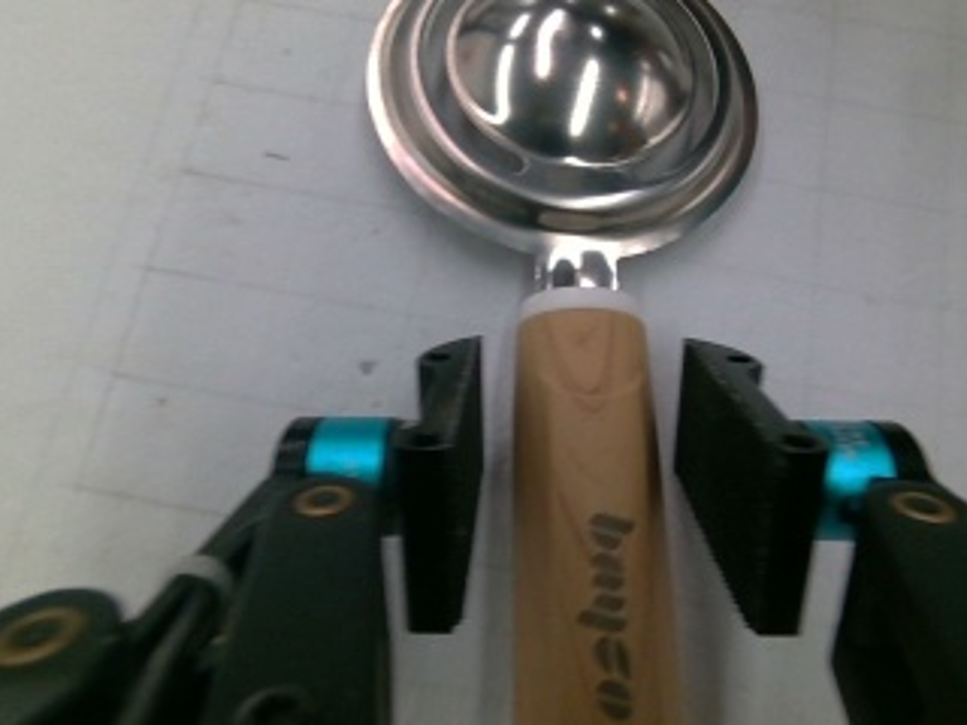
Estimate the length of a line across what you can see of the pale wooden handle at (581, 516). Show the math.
Real size ≈ 1.8 cm
Endpoints: (515, 516), (660, 516)
Apparent size = 660 - 515 = 145 px
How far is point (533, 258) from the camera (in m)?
0.110
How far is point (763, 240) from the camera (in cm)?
12.2
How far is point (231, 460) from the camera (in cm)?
11.0
